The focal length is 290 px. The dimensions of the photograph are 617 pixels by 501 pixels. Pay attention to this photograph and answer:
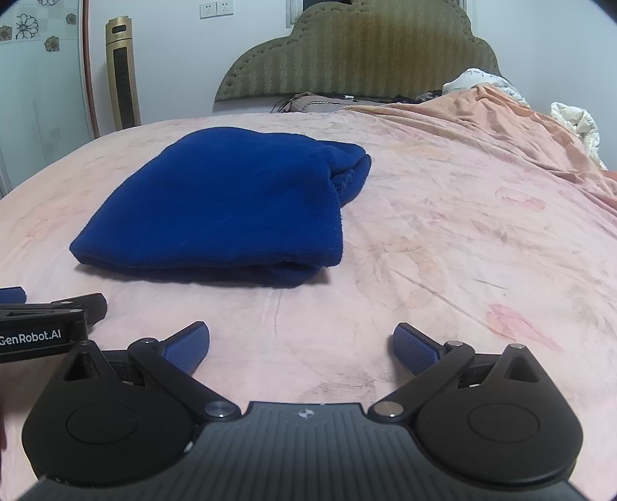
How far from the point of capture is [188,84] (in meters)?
1.221

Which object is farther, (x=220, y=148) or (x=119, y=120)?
(x=119, y=120)

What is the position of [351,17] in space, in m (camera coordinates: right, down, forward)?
(0.236, -1.276, 1.106)

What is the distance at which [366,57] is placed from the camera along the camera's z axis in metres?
1.264

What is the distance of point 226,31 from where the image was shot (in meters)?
1.093

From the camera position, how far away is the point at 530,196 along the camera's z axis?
11.85 inches

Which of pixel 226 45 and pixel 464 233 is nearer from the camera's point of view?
pixel 464 233

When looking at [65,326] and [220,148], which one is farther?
[220,148]

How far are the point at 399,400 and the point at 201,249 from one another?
148mm

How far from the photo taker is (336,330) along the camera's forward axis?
15.2cm

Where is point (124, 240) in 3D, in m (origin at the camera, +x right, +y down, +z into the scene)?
(-0.131, -0.013, 0.177)

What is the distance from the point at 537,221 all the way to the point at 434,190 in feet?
0.441

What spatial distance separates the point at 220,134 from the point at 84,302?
0.753 ft

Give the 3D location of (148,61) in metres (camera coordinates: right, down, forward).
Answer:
(-0.841, -1.046, 1.083)

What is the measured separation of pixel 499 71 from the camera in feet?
4.505

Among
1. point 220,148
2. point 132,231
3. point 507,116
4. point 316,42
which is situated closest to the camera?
point 132,231

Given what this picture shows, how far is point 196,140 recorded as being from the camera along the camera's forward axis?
27.2 cm

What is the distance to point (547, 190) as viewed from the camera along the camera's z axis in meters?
0.322

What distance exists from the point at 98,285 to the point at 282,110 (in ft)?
4.491

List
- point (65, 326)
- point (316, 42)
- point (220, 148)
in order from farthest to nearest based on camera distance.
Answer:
point (316, 42)
point (220, 148)
point (65, 326)

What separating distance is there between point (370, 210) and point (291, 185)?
0.298 ft

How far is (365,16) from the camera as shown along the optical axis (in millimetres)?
1108

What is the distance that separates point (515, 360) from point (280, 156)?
225 millimetres
